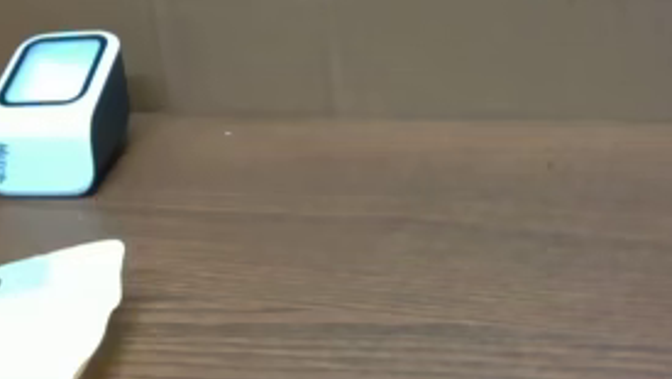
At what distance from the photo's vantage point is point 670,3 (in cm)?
56.4

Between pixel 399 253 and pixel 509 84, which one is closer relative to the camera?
pixel 399 253

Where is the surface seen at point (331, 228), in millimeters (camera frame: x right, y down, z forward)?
(-5, 24, 498)

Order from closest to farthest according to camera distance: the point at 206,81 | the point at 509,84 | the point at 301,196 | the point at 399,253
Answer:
the point at 399,253 → the point at 301,196 → the point at 509,84 → the point at 206,81

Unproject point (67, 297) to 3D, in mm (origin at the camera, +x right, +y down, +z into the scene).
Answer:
(-140, 56, 401)

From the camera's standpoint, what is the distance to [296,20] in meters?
0.63

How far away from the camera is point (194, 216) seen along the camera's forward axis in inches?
20.63

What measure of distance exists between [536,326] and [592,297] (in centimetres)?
4.0

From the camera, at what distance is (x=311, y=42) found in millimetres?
634

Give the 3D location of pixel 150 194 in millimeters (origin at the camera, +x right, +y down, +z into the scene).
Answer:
(-133, 3, 553)

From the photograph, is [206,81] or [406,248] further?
[206,81]

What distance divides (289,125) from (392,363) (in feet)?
0.96

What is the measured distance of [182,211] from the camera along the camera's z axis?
529 mm

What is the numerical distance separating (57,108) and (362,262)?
246 mm

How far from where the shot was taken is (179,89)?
68.3 cm

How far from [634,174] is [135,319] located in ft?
1.07

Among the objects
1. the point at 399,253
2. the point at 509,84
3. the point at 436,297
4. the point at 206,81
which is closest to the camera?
the point at 436,297

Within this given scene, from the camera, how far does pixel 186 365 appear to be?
1.286 feet

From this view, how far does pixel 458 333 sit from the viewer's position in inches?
15.94

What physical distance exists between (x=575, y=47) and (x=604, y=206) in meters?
0.14

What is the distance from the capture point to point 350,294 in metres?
0.44

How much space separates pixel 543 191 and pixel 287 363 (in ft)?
0.72

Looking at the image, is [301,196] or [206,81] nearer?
[301,196]
